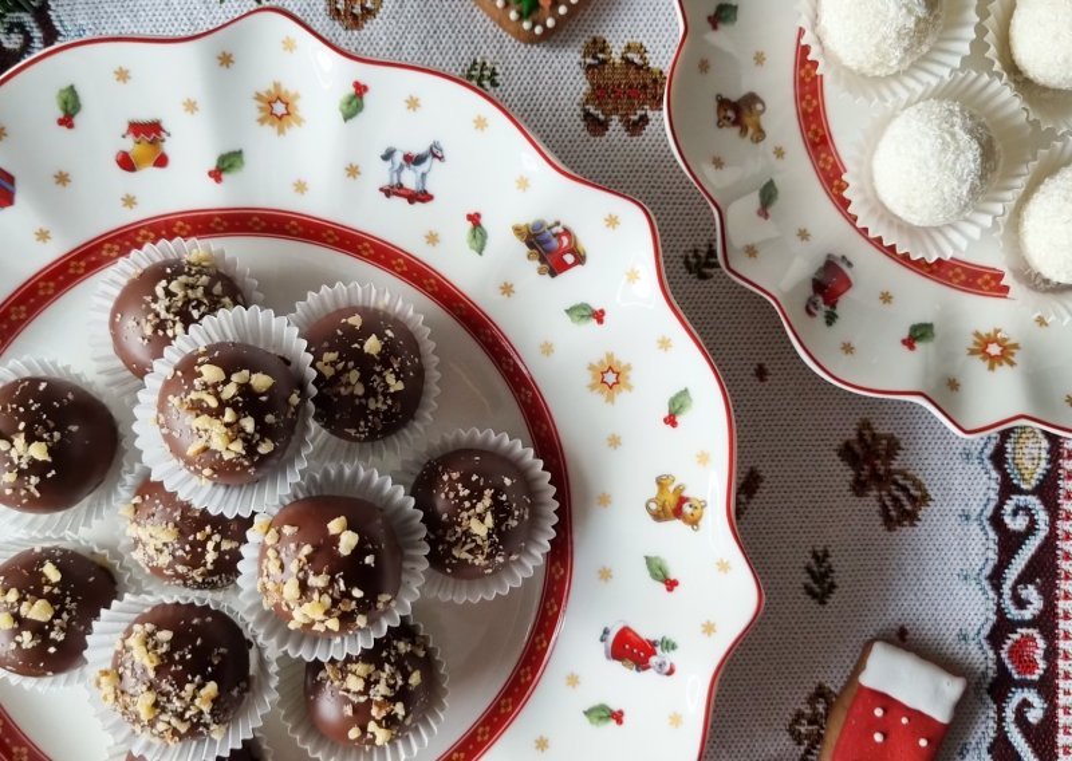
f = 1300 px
Taking depth into account, the white paper cupcake liner located at (300, 441) and the coconut snowball truffle located at (934, 162) are 6.2 inches apart.
A gripper closing on the coconut snowball truffle located at (934, 162) needs an opening of about 1.2 inches.
From the lens, the white paper cupcake liner located at (300, 441) is about 11.7 inches away.
The coconut snowball truffle located at (934, 162) lies at roughly 11.7 inches from the camera.
The chocolate truffle ball located at (178, 673) is roughly 1.3 inches across.
